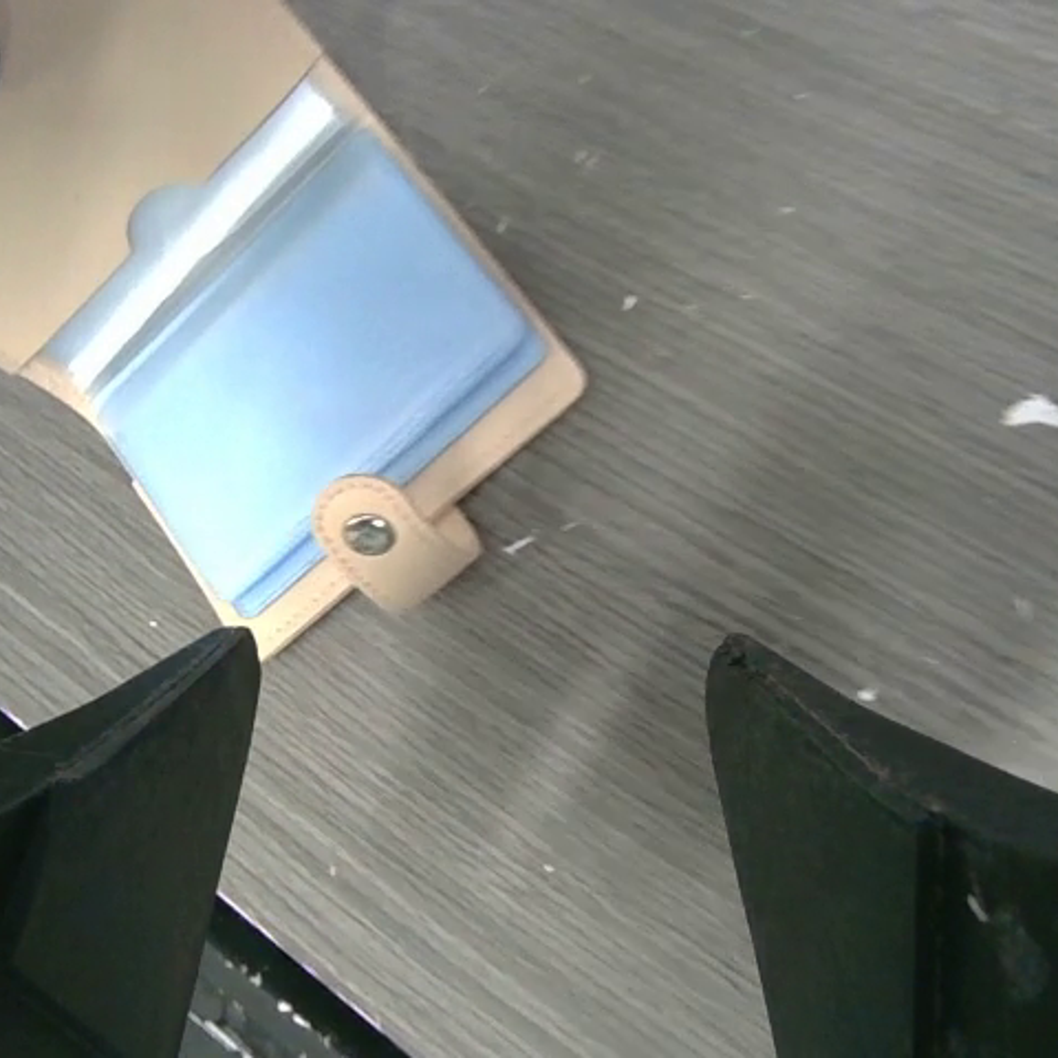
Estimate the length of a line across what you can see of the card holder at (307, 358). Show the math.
Actual size: about 10.1 cm
Edges: (88, 418), (360, 101)
Apparent size = sqrt((360 - 88)^2 + (418 - 101)^2) = 418 px
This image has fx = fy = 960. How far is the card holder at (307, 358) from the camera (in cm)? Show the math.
Depth = focal length * actual size / apparent size = 960 * 10.1 / 418 = 23.2 cm
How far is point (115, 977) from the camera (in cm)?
9.6
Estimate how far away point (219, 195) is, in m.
0.220
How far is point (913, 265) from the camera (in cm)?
18.8
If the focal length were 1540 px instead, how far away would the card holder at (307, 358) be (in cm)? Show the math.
Depth = focal length * actual size / apparent size = 1540 * 10.1 / 418 = 37.2 cm
